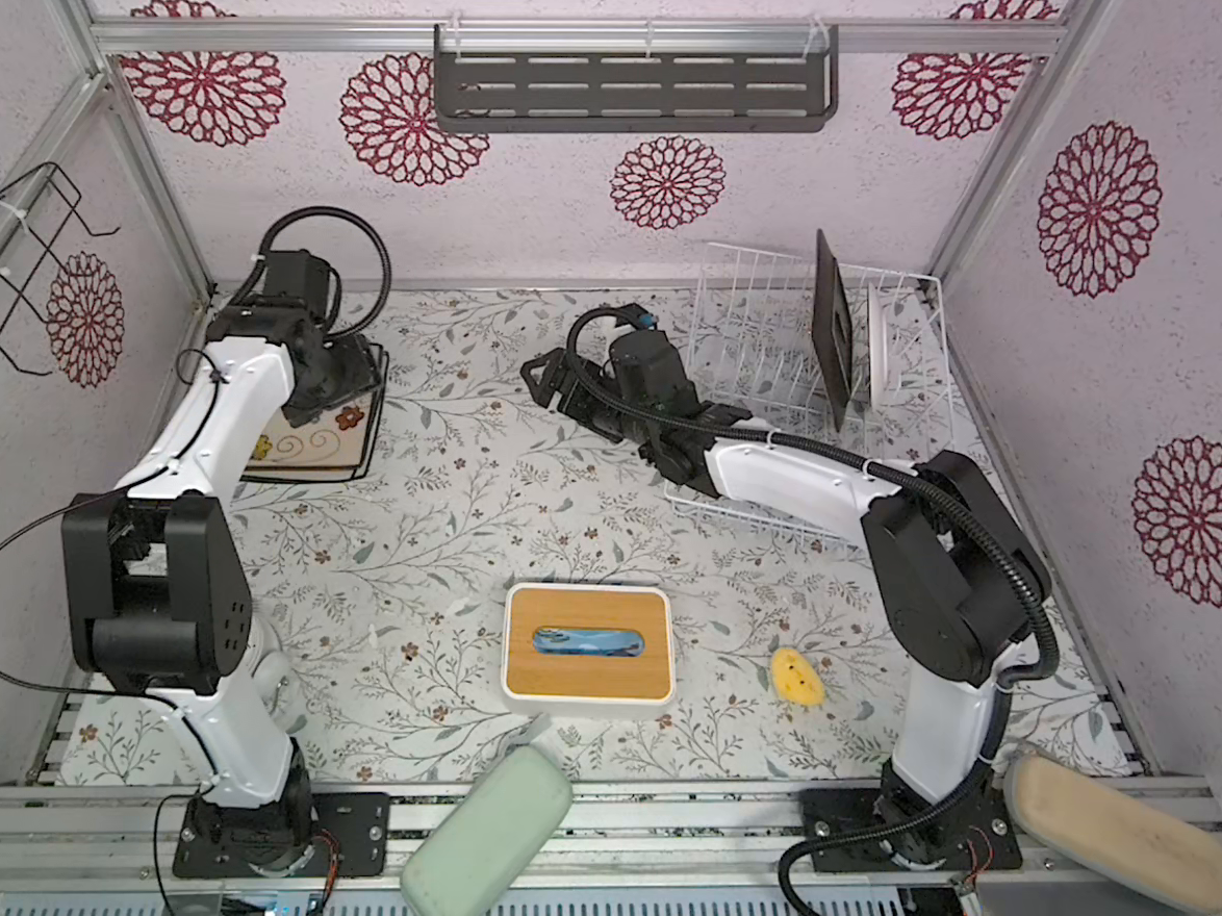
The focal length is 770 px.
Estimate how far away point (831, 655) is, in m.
0.87
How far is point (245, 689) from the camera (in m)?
0.59
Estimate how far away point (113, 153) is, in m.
1.04
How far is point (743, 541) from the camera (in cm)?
96.2
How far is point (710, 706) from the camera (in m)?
0.84
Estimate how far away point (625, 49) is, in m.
0.94
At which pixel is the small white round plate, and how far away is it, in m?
(879, 340), 0.990 m
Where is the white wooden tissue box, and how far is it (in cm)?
(563, 644), 85.9 cm
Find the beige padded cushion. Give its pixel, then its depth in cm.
(1071, 813), 74.8 cm
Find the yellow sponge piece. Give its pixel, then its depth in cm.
(793, 677), 83.3 cm
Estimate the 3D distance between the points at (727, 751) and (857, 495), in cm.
41.4
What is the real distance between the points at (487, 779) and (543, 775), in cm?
5.7
